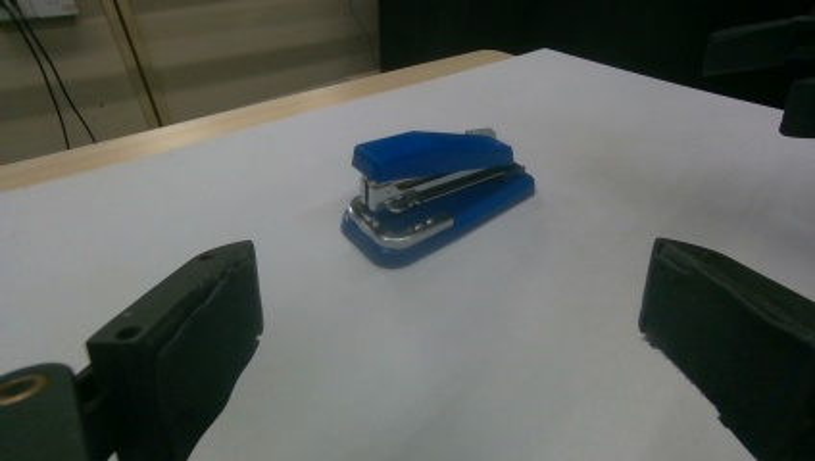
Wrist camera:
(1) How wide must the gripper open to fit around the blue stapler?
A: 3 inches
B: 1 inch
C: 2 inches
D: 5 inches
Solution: A
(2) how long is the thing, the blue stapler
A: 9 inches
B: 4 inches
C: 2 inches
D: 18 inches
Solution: B
